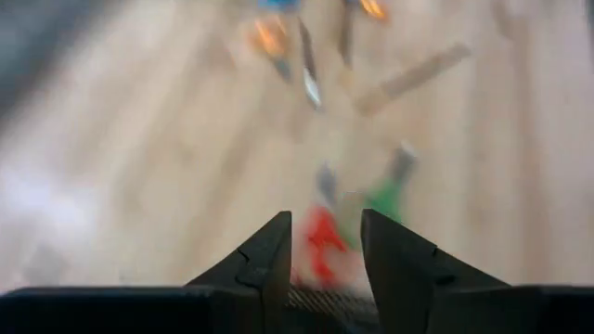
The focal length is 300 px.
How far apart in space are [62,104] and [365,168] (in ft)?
1.337

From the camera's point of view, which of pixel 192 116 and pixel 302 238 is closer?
pixel 302 238

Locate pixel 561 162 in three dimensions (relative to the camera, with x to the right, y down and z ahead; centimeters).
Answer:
(26.3, -0.7, 29.7)

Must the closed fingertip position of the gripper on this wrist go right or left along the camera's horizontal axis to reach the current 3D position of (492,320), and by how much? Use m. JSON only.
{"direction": "right", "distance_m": 0.019}

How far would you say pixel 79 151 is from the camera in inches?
14.21

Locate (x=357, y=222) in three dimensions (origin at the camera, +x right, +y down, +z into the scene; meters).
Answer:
(0.056, 0.050, 0.289)

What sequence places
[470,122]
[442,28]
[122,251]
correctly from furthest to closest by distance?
[442,28] > [470,122] > [122,251]

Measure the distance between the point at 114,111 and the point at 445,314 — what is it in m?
0.437

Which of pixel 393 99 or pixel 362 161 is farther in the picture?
pixel 393 99

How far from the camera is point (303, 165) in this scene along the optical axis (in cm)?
32.4

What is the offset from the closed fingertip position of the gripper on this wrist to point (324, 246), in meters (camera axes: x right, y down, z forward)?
(0.013, 0.052, 0.168)

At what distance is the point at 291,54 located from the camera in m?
0.404

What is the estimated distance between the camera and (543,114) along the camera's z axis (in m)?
0.325

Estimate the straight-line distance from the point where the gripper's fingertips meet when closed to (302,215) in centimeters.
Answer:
19.0

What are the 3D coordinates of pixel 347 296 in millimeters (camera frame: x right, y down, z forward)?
(39, 102, 242)

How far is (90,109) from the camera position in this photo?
392 millimetres

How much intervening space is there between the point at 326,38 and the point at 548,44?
0.276 metres

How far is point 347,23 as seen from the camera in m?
0.423

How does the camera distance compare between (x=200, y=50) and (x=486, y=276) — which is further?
(x=200, y=50)

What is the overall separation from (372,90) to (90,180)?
34.6 cm

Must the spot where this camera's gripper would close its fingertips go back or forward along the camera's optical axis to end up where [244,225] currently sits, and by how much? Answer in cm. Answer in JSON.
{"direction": "forward", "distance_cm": 18.9}

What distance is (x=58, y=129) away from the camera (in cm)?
38.1

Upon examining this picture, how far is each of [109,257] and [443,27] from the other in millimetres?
485

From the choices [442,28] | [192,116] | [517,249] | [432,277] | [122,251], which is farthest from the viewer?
[442,28]

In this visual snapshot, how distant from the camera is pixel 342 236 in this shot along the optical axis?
0.283m

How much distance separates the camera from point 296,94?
0.371 meters

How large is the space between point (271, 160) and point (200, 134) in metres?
0.097
